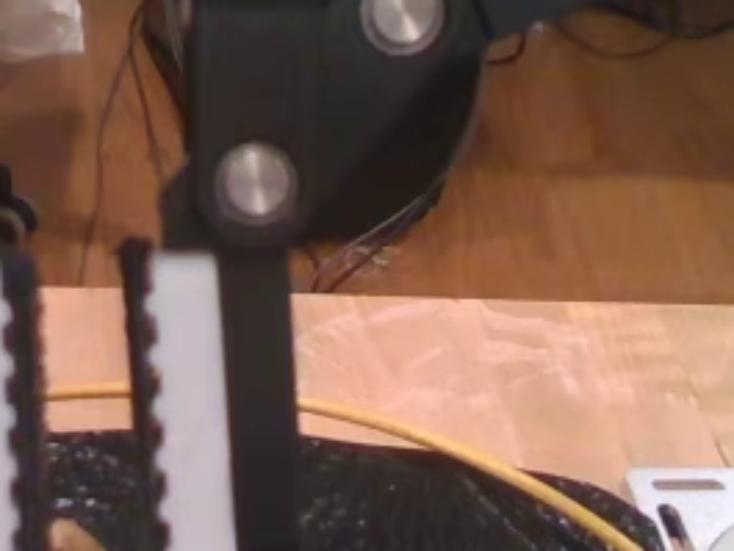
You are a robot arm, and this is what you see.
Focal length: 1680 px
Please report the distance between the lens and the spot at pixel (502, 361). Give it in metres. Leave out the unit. 0.77
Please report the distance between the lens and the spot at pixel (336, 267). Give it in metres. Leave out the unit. 1.97
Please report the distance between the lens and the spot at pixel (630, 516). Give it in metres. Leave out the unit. 0.61
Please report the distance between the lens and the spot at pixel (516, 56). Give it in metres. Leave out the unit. 2.38
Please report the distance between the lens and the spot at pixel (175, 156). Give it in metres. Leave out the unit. 2.04
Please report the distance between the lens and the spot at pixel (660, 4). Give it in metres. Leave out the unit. 2.55
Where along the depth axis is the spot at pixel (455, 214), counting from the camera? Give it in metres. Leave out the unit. 2.09
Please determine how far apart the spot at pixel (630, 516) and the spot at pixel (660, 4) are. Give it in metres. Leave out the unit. 2.03
